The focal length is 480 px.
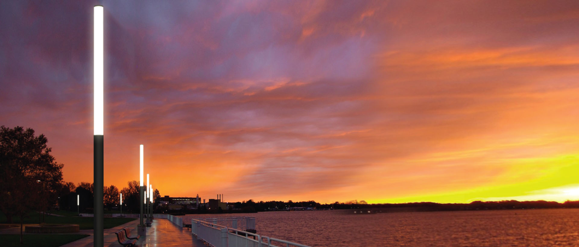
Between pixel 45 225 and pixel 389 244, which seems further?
pixel 389 244

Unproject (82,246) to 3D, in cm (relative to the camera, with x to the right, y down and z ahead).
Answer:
(-960, 570, 2216)

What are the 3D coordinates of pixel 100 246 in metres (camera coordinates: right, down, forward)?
(-2.87, 1.88, 7.26)

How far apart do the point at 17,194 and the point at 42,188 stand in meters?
8.62

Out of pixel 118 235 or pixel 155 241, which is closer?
pixel 118 235

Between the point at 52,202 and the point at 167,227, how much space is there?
1805 centimetres

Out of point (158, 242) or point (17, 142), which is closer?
point (158, 242)

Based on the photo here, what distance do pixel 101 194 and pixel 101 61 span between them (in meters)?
2.06

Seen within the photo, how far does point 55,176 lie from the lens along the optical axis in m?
67.2

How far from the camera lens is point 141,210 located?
30516 millimetres

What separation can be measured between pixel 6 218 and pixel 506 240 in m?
75.7

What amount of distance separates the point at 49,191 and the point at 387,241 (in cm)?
4872

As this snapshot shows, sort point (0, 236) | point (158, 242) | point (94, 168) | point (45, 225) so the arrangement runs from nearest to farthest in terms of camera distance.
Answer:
point (94, 168)
point (158, 242)
point (0, 236)
point (45, 225)

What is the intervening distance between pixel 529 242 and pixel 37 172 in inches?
2816

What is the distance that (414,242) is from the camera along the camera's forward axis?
72.2 metres

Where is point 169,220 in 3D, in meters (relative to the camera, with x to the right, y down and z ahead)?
(-16.70, 13.40, 66.19)

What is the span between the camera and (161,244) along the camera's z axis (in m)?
22.8

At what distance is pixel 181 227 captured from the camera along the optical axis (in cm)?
3944

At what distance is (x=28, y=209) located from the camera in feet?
91.6

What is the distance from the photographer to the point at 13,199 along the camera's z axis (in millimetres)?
26797

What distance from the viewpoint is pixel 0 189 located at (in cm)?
3244

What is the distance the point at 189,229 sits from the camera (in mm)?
37750

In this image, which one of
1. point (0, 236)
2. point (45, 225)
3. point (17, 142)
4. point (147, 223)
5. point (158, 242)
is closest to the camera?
point (158, 242)
